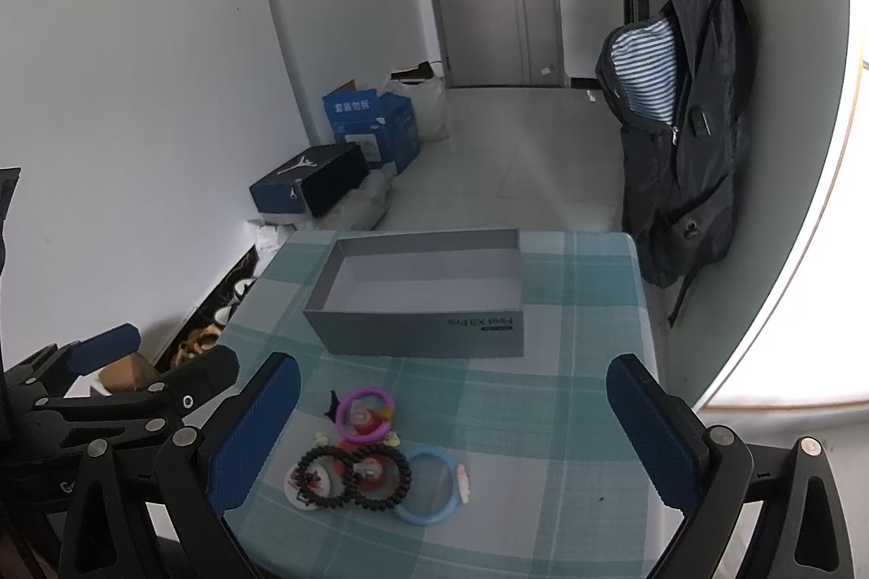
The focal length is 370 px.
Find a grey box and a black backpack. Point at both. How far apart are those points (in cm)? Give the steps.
Grey box: pixel (444, 293), depth ≈ 36.3 cm
Black backpack: pixel (677, 72), depth ≈ 37.5 cm
Offset in the image plane ≈ 40.4 cm
Depth offset = 37.5 - 36.3 = 1.2 cm
Distance = sqrt(offset in the image plane^2 + depth offset^2) = sqrt(40.4^2 + 1.2^2) = 40.4 cm
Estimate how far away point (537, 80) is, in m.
2.291
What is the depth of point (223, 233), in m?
1.019
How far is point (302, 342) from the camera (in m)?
0.342
